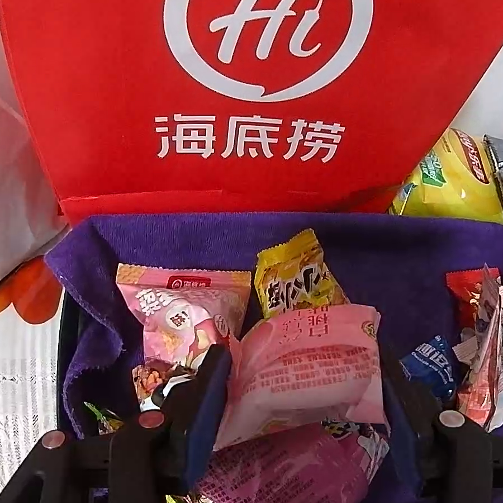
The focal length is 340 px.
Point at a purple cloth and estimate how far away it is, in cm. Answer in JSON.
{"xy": [422, 257], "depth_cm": 24.7}
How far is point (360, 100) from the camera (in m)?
0.15
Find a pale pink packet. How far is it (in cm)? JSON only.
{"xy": [311, 369], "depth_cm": 9.9}
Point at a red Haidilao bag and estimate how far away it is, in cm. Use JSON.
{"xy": [260, 34], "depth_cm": 11.4}
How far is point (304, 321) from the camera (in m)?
0.11
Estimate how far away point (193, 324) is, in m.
0.14
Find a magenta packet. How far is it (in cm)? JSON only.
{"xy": [281, 481], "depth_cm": 10.5}
